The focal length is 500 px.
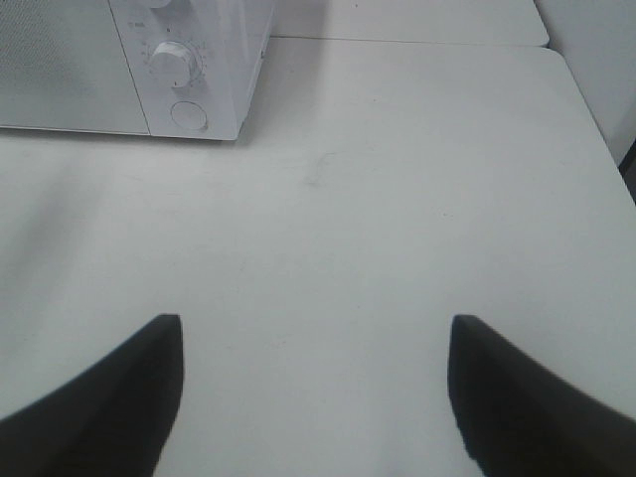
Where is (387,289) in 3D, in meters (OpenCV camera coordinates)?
(0.058, 0.059, 0.419)

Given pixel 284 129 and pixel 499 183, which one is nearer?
pixel 499 183

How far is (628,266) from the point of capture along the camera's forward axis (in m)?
0.44

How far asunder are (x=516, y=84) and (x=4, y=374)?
60.9 centimetres

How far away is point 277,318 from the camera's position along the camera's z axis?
400mm

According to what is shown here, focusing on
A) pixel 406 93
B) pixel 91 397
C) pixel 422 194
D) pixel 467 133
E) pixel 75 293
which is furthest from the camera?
pixel 406 93

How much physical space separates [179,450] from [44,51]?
372 millimetres

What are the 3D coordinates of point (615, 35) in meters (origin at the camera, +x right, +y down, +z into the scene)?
(0.323, -0.201, 0.545)

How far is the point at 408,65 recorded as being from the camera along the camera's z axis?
2.135 ft

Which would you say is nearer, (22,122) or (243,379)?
(243,379)

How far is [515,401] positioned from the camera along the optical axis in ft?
0.29

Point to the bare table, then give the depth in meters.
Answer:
(397, 218), 0.473 meters

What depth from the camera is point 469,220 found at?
0.47 metres

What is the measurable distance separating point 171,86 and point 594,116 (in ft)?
1.56

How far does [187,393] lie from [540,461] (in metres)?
0.32

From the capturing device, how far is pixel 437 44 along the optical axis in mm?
685

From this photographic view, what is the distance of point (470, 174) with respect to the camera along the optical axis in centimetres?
51.4

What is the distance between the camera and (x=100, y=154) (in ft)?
1.74
